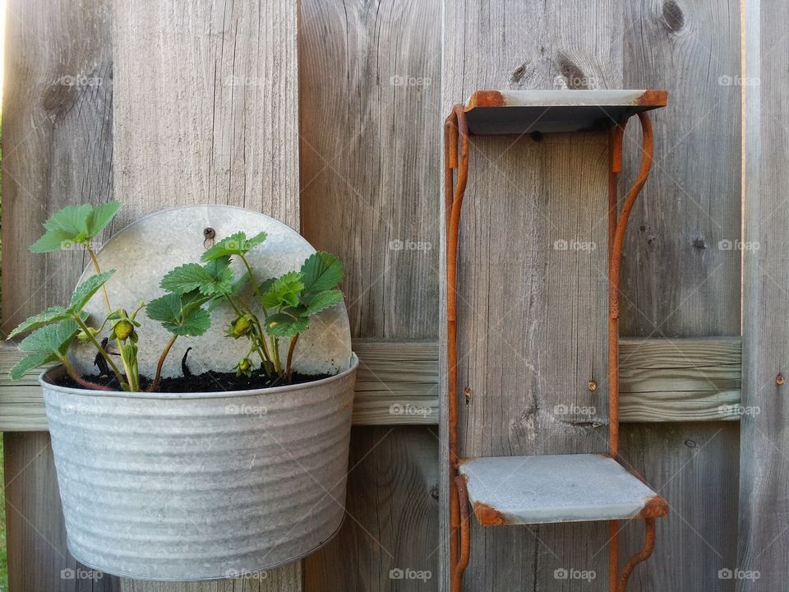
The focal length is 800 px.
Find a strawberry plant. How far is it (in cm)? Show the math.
Position in the image: (178, 305)
Opposite edges: (11, 332), (341, 300)
Size in the image = sqrt((341 - 11)^2 + (332 - 300)^2) = 332 px
Physical size: about 24.0 cm
Distance from the camera = focal length * physical size / size in the image = 800 * 24.0 / 332 = 57.8 cm
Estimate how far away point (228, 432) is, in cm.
52.8
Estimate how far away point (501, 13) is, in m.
0.67
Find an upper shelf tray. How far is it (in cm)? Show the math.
Position in the image: (554, 109)
Opposite edges: (467, 116), (666, 101)
Size in the image = sqrt((666 - 467)^2 + (116 - 101)^2) = 200 px
Physical size: about 15.2 cm
Distance from the camera = focal length * physical size / size in the image = 800 * 15.2 / 200 = 60.8 cm
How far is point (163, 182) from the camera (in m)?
0.66
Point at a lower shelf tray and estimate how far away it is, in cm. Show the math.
Position in the image: (555, 490)
Opposite edges: (467, 485), (667, 503)
Size in the image = sqrt((667 - 467)^2 + (503 - 485)^2) = 201 px
Physical size: about 15.0 cm
Distance from the camera = focal length * physical size / size in the image = 800 * 15.0 / 201 = 59.7 cm
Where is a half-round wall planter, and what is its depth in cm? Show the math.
Position in the image: (201, 439)
Opposite edges: (188, 580), (224, 205)
Size in the image = sqrt((224 - 188)^2 + (580 - 205)^2) = 377 px
Physical size: about 25.7 cm
Distance from the camera = focal length * physical size / size in the image = 800 * 25.7 / 377 = 54.5 cm
